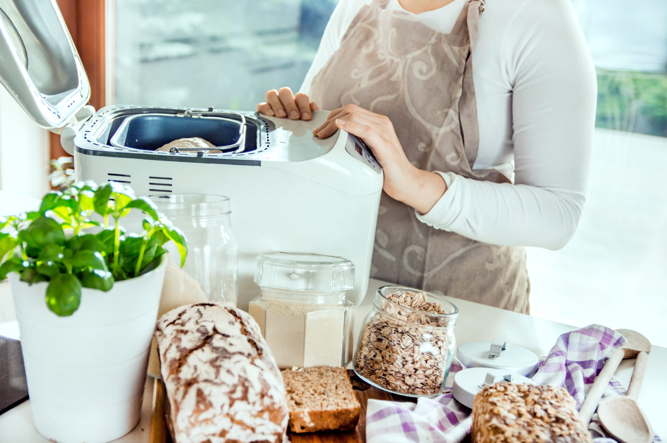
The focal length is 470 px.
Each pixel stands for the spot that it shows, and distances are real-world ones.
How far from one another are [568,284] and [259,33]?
6.79 ft

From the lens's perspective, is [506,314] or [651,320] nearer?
[506,314]

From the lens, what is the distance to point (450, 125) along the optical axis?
3.18 feet

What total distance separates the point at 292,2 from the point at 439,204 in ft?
5.81

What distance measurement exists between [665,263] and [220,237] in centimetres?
240

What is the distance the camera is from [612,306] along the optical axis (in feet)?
7.77

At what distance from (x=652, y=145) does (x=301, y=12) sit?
1749mm

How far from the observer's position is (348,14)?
1178 mm

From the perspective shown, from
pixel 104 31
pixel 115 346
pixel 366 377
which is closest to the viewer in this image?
pixel 115 346

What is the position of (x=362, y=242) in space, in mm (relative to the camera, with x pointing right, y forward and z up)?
(45, 732, -33)

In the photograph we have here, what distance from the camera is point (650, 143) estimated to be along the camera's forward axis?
212 centimetres

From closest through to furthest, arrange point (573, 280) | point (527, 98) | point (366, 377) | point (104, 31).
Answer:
point (366, 377) → point (527, 98) → point (104, 31) → point (573, 280)

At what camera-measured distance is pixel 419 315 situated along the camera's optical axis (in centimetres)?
57

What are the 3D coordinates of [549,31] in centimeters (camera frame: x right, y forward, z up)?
(40, 86, 35)

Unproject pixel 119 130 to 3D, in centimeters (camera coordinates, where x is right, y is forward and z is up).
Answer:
(-36, 78, 15)

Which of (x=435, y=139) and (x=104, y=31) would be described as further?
(x=104, y=31)

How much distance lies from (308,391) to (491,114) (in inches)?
27.8

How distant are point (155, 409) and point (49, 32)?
1.98 ft

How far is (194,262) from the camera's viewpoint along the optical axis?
0.63 metres

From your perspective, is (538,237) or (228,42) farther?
(228,42)

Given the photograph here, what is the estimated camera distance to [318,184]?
673 millimetres

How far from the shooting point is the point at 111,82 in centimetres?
223

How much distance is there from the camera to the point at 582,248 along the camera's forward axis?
2463mm
